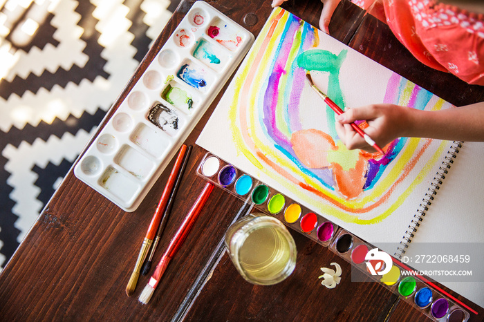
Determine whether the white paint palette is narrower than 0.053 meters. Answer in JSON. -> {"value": false}
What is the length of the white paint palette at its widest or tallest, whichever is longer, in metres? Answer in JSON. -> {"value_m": 0.273}
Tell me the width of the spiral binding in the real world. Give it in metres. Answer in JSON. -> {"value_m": 0.010}
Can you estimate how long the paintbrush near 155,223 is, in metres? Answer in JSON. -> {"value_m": 0.196}
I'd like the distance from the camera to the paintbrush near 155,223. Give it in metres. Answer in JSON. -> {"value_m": 0.453}
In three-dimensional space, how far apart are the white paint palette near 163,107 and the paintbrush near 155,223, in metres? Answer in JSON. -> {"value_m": 0.146}
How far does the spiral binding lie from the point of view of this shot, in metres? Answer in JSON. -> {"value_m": 0.475}
